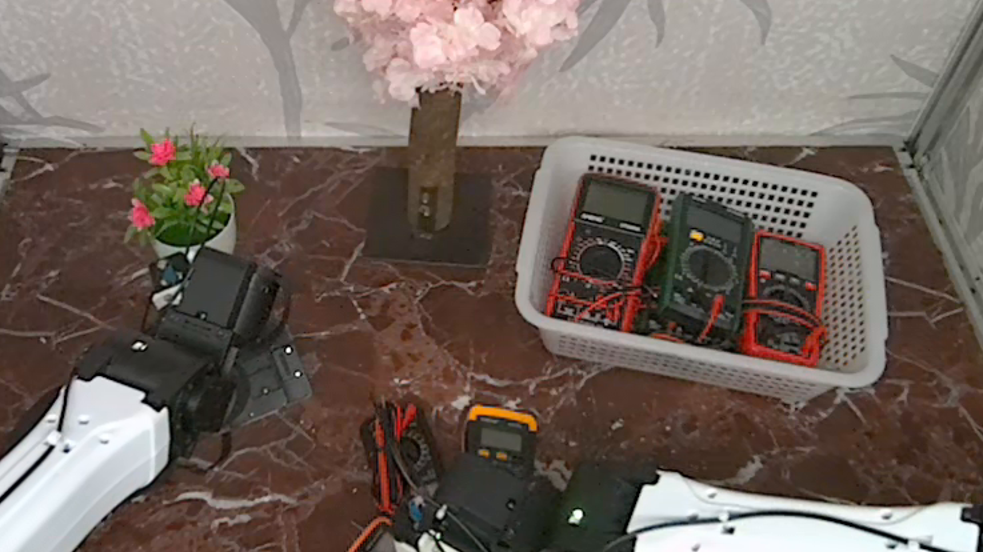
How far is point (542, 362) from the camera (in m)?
1.031
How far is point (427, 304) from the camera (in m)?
1.082
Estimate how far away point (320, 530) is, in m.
0.919
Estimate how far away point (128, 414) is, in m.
0.563
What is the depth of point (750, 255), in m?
1.047
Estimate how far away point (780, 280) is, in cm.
103.1
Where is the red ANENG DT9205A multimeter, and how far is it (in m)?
(606, 270), 1.003 m
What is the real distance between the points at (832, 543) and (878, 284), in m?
0.545
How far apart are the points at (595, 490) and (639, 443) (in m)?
0.392
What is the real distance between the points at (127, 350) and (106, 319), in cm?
48.5
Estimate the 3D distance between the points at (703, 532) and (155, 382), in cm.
32.8
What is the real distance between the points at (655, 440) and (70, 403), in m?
0.613
